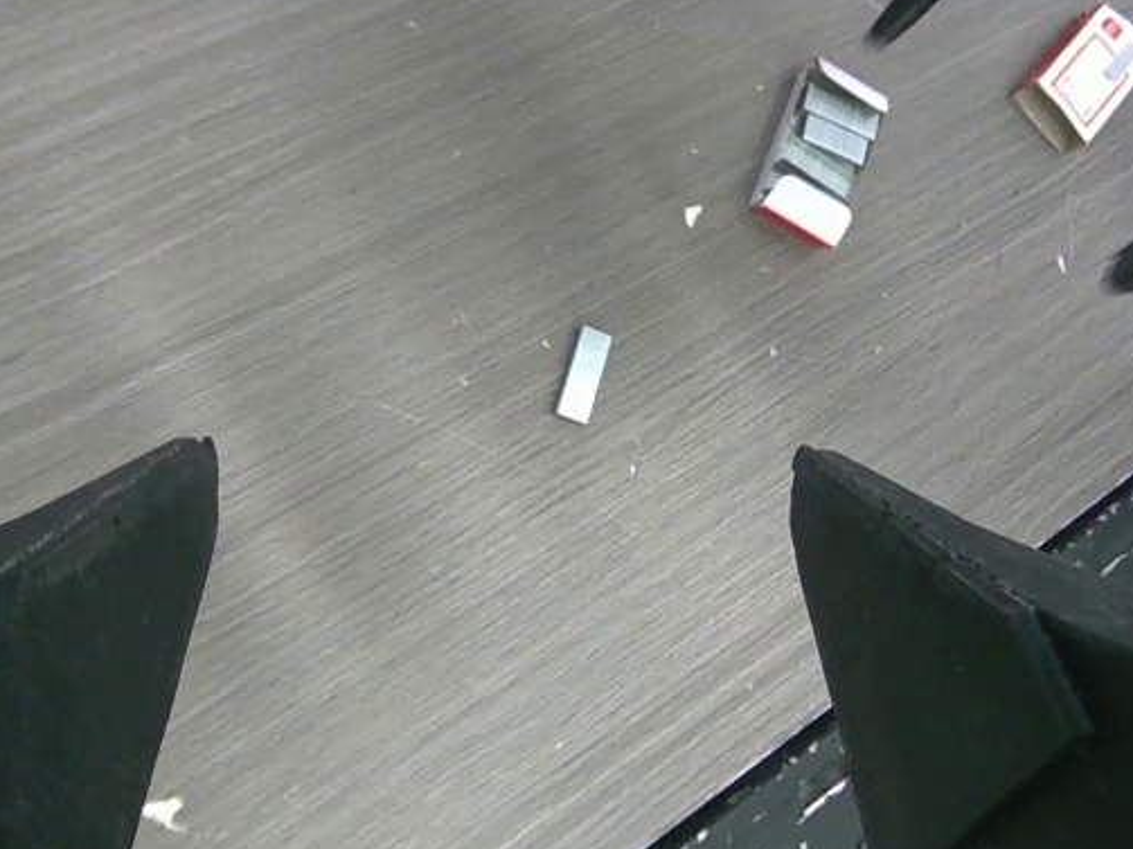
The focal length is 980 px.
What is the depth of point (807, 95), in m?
0.40
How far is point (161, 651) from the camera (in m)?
0.12
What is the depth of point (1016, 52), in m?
0.45
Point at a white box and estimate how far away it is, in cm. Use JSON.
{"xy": [1098, 59], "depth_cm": 44.4}
